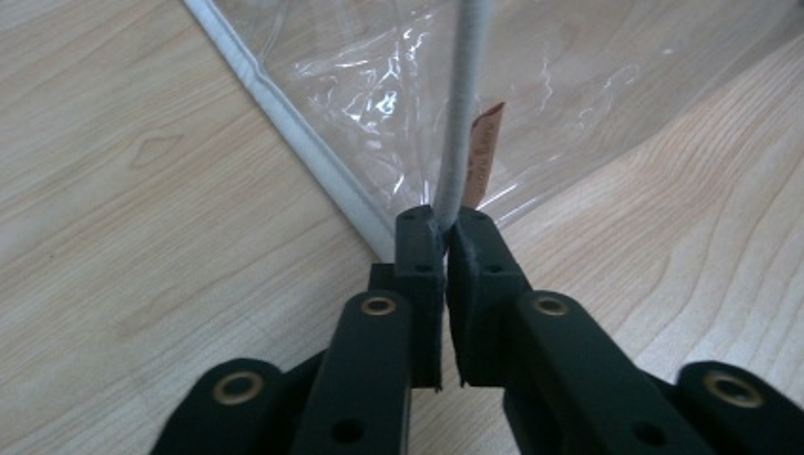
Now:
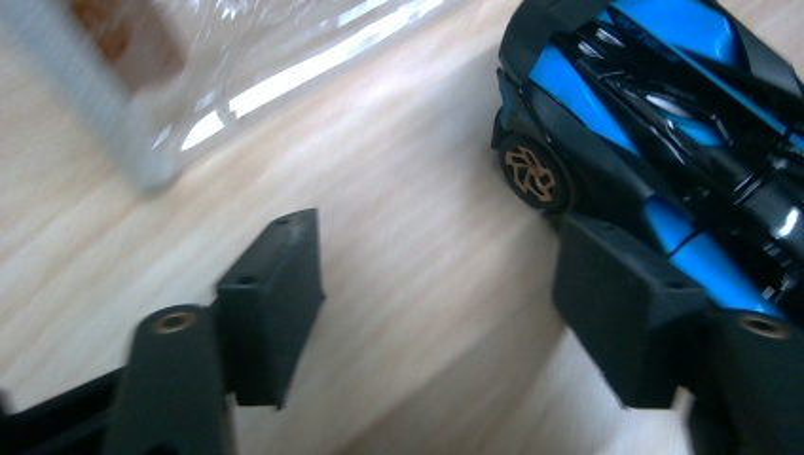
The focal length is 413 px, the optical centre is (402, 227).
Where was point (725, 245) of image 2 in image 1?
out of view
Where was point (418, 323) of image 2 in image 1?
out of view
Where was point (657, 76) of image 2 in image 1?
out of view
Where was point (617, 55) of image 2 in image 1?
out of view
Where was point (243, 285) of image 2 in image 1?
on the gripper
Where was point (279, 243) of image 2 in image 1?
on the gripper
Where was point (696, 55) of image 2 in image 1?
out of view
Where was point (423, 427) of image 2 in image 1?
out of view
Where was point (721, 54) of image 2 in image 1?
out of view
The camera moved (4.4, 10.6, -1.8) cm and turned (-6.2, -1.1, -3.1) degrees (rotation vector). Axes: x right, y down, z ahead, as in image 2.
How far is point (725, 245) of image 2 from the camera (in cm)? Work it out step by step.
In image 1: out of view, so can't triangulate
Estimated depth ≈ 7.3 cm
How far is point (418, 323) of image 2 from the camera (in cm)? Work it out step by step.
In image 1: out of view, so can't triangulate
Estimated depth ≈ 10.7 cm
